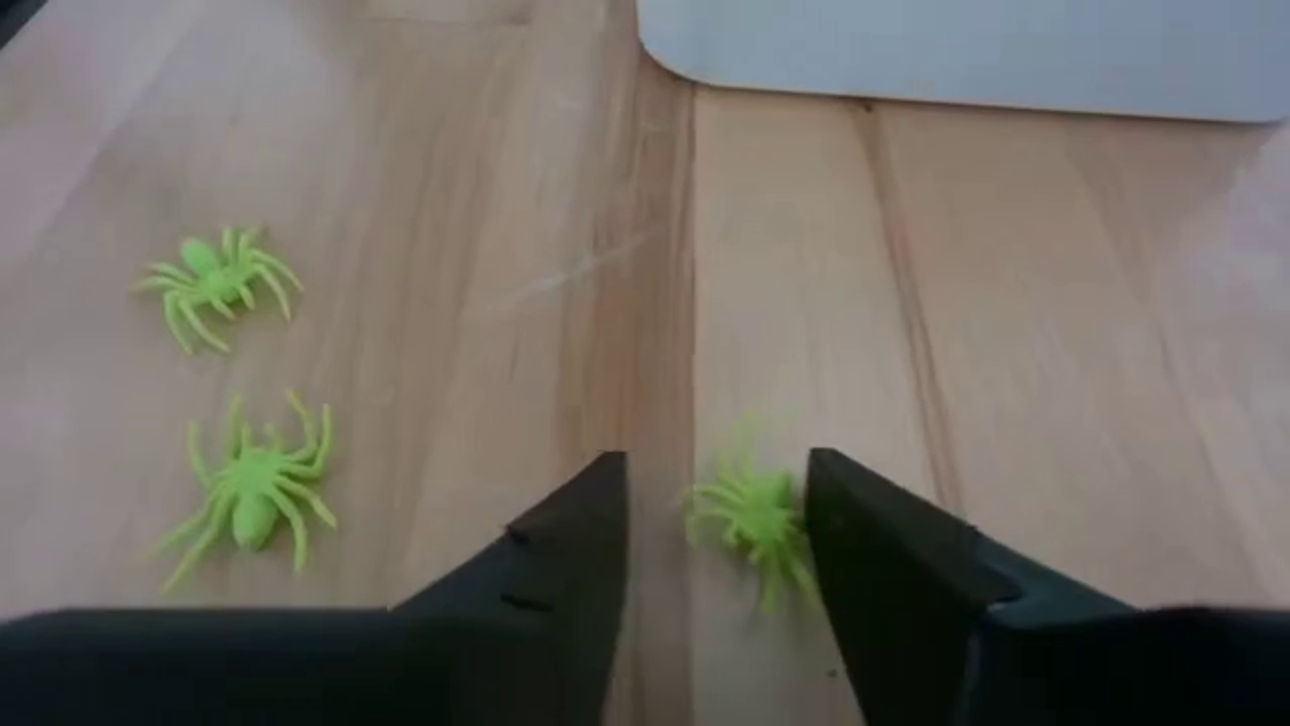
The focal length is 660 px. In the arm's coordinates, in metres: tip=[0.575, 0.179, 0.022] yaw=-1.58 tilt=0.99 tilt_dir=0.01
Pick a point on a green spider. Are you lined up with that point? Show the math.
Green spider: pixel (750, 519)
Going straight down, the gripper lands at: (709, 482)
Error right in the image ≈ 0.006 m
Error up in the image ≈ -0.007 m
Image right, in the arm's axes = (cos(yaw), sin(yaw)) = (cos(-1.58), sin(-1.58)) = (-0.009, -1.000)
Image up, in the arm's axes = (-sin(yaw), cos(yaw)) = (1.000, -0.009)
Move = error right × image right + error up × image up = 0.006 × (-0.009, -1.000) + (-0.007) × (1.000, -0.009) = (-0.007, -0.006) m
New position = tip + move = (0.575, 0.179) + (-0.007, -0.006) = (0.568, 0.173) m
Length of the move = √((-0.007)² + (-0.006)²) = 0.009 m
Lined up (within 0.02 m)? 0.009 < 0.02, so yes
